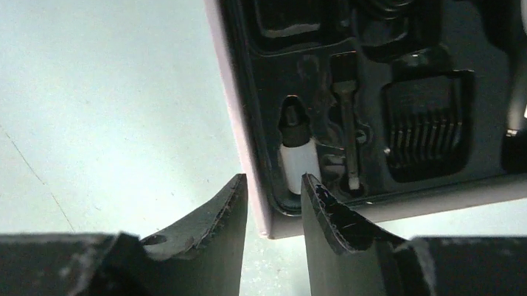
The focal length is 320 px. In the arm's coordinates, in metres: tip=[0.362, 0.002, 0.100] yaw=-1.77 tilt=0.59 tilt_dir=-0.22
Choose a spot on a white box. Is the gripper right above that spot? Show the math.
White box: pixel (251, 149)
Where the gripper would land: (273, 156)
Offset right in the image ≈ -0.012 m
Offset up in the image ≈ 0.006 m
Image right, in the arm's axes = (cos(yaw), sin(yaw)) = (cos(-1.77), sin(-1.77)) = (-0.198, -0.980)
Image up, in the arm's axes = (-sin(yaw), cos(yaw)) = (0.980, -0.198)
Move = offset right · image right + offset up · image up = -0.012 · (-0.198, -0.980) + 0.006 · (0.980, -0.198) = (0.008, 0.011) m
New position = tip + move = (0.362, 0.002) + (0.008, 0.011) = (0.370, 0.013) m
Length of the move = √(0.008² + 0.011²) = 0.014 m
Lined up (within 0.02 m)? 0.014 < 0.02, so yes
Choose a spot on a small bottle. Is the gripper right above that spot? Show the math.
Small bottle: pixel (298, 164)
Where the gripper would land: (273, 156)
Offset right in the image ≈ 0.014 m
Offset up in the image ≈ -0.005 m
Image right, in the arm's axes = (cos(yaw), sin(yaw)) = (cos(-1.77), sin(-1.77)) = (-0.198, -0.980)
Image up, in the arm's axes = (-sin(yaw), cos(yaw)) = (0.980, -0.198)
Move = offset right · image right + offset up · image up = 0.014 · (-0.198, -0.980) + (-0.005) · (0.980, -0.198) = (-0.008, -0.013) m
New position = tip + move = (0.362, 0.002) + (-0.008, -0.013) = (0.354, -0.011) m
Length of the move = √((-0.008)² + (-0.013)²) = 0.015 m
Lined up (within 0.02 m)? 0.015 < 0.02, so yes
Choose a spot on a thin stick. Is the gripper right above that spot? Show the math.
Thin stick: pixel (346, 121)
Where the gripper would land: (273, 156)
Offset right in the image ≈ 0.041 m
Offset up in the image ≈ 0.020 m
Image right, in the arm's axes = (cos(yaw), sin(yaw)) = (cos(-1.77), sin(-1.77)) = (-0.198, -0.980)
Image up, in the arm's axes = (-sin(yaw), cos(yaw)) = (0.980, -0.198)
Move = offset right · image right + offset up · image up = 0.041 · (-0.198, -0.980) + 0.020 · (0.980, -0.198) = (0.011, -0.044) m
New position = tip + move = (0.362, 0.002) + (0.011, -0.044) = (0.373, -0.042) m
Length of the move = √(0.011² + (-0.044)²) = 0.045 m
Lined up (within 0.02 m)? 0.045 ≥ 0.02, so no
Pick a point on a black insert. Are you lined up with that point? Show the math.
Black insert: pixel (362, 69)
Where the gripper would land: (273, 156)
Offset right in the image ≈ 0.047 m
Offset up in the image ≈ 0.049 m
Image right, in the arm's axes = (cos(yaw), sin(yaw)) = (cos(-1.77), sin(-1.77)) = (-0.198, -0.980)
Image up, in the arm's axes = (-sin(yaw), cos(yaw)) = (0.980, -0.198)
Move = offset right · image right + offset up · image up = 0.047 · (-0.198, -0.980) + 0.049 · (0.980, -0.198) = (0.039, -0.056) m
New position = tip + move = (0.362, 0.002) + (0.039, -0.056) = (0.401, -0.054) m
Length of the move = √(0.039² + (-0.056)²) = 0.068 m
Lined up (within 0.02 m)? 0.068 ≥ 0.02, so no
